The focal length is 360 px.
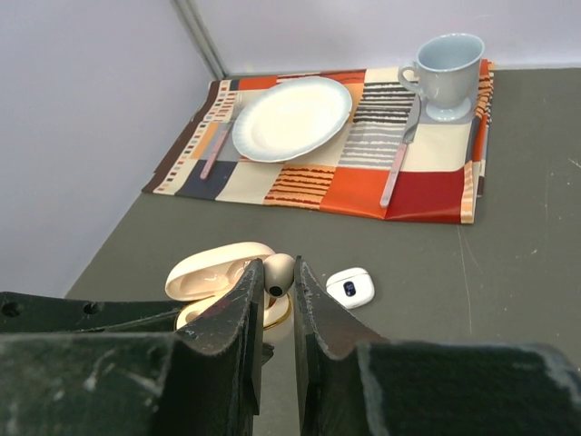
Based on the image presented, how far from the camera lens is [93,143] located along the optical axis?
2.027 ft

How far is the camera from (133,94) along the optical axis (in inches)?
26.41

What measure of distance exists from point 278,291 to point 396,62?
64.5 centimetres

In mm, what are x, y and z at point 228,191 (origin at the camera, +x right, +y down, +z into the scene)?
(-103, -49, 591)

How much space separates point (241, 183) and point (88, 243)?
30.0cm

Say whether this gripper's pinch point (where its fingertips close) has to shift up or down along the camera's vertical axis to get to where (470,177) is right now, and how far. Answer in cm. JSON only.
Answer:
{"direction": "up", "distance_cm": 7.4}

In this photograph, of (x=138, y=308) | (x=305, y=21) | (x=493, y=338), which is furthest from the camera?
(x=305, y=21)

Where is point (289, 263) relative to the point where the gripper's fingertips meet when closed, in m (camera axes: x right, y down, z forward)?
(0.003, -0.003, -0.003)

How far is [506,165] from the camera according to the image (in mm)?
461

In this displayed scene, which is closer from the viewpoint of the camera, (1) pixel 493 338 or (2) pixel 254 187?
(1) pixel 493 338

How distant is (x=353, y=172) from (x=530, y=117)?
10.07 inches

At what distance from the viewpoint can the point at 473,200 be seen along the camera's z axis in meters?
0.423

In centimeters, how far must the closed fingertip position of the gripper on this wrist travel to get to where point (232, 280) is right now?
2.9

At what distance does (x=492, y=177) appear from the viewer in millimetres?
457

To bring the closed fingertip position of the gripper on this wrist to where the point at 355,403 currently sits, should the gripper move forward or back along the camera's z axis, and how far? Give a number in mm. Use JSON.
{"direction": "back", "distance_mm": 106}

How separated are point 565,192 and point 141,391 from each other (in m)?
0.514

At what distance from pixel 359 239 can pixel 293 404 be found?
212 millimetres

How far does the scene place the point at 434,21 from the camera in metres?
0.578

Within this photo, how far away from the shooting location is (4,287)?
53.1cm

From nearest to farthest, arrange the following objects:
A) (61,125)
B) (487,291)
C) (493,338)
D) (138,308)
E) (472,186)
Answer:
(138,308) → (493,338) → (487,291) → (472,186) → (61,125)

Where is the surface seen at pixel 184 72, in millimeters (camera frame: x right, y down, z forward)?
(-229, -323, 768)

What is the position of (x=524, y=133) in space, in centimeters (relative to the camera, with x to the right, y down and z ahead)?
(31.9, -11.9, 48.0)

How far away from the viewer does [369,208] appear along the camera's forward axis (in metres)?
0.480

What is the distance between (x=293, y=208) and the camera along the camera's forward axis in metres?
0.529

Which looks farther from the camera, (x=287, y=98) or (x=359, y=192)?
(x=287, y=98)

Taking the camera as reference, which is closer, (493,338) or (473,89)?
(493,338)

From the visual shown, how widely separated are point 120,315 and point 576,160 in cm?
52.4
